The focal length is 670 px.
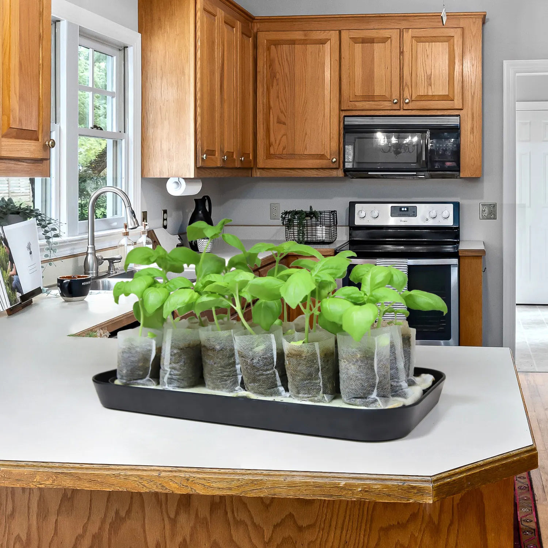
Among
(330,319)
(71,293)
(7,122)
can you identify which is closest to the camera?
(330,319)

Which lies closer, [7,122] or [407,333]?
[407,333]

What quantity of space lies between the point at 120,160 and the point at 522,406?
2.75 m

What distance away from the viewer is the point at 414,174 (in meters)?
4.15

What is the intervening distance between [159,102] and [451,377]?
105 inches

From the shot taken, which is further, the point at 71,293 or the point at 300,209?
the point at 300,209

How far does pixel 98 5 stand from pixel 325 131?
158 cm

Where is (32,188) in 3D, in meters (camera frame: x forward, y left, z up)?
(2.71, 0.98, 0.34)

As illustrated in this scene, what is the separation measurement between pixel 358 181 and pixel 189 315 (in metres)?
2.21

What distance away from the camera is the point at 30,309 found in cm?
216

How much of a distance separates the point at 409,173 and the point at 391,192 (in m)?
0.32

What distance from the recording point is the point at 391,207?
4312 mm

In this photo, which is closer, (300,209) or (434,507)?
(434,507)

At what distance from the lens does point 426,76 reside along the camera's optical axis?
4.00m

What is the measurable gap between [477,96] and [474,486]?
3.67 meters

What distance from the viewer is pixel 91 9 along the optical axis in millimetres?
2986

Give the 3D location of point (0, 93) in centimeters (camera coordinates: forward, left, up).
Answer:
(179, 73, 48)

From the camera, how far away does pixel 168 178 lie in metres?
3.71

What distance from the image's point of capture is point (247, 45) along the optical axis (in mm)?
4055

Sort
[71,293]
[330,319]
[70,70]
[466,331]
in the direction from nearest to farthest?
[330,319]
[71,293]
[70,70]
[466,331]

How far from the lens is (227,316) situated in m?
1.02

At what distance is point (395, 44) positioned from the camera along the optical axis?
13.2 feet

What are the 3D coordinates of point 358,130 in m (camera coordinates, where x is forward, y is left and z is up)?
(4.05, -0.51, 0.87)
